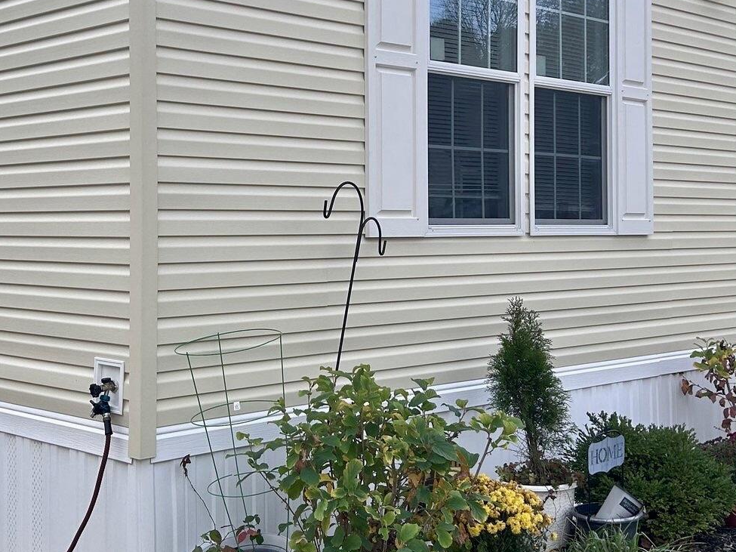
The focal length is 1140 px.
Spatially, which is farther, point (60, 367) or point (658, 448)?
point (658, 448)

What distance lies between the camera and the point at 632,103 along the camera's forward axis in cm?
656

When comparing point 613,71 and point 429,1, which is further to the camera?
point 613,71

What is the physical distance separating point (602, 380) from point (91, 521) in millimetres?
3067

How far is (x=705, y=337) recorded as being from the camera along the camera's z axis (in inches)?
286

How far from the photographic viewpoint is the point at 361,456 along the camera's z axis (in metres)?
4.12

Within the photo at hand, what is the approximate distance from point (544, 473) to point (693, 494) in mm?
723

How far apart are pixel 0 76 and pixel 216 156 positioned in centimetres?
116

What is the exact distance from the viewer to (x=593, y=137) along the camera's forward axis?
636 centimetres

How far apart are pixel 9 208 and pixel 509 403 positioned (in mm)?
2419

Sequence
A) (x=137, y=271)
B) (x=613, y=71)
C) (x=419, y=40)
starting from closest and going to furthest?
(x=137, y=271) < (x=419, y=40) < (x=613, y=71)

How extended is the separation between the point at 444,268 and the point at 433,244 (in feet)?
0.45

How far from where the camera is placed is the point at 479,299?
5583 mm

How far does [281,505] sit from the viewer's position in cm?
472

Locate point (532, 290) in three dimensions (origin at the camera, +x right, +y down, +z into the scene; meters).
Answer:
(0.84, 0.07, 5.90)

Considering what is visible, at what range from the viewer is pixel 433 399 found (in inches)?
174

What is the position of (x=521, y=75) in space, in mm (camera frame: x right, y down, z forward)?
(778, -1017, 5794)

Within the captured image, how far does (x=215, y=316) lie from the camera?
434cm

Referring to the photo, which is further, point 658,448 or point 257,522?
point 658,448

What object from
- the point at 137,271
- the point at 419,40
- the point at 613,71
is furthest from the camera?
the point at 613,71

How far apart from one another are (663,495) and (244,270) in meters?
2.32

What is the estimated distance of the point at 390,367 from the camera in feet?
16.8

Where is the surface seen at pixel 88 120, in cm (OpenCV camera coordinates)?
(-107, -60, 429)
